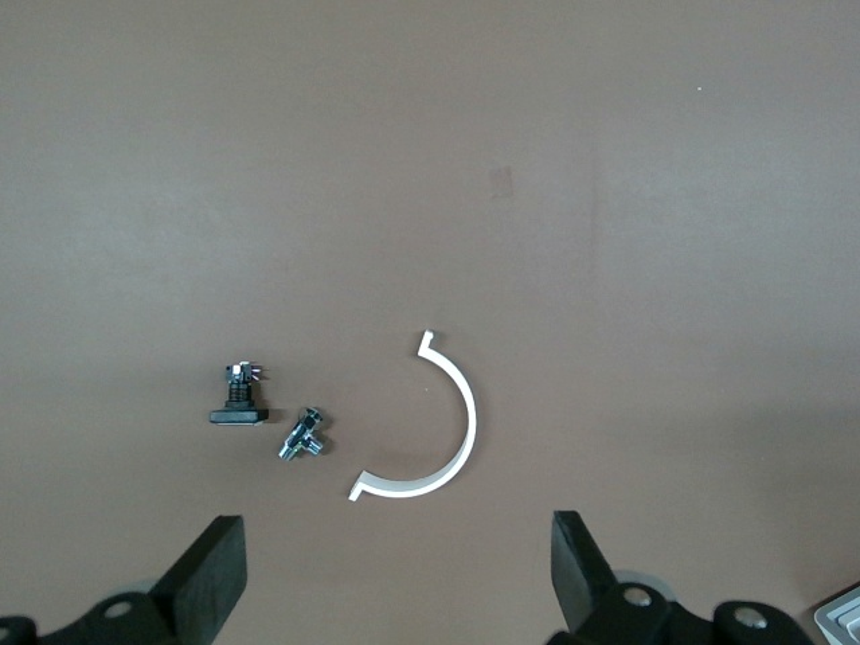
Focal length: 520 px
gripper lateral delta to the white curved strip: Left by 2.2 inches
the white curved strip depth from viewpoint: 21.3 inches
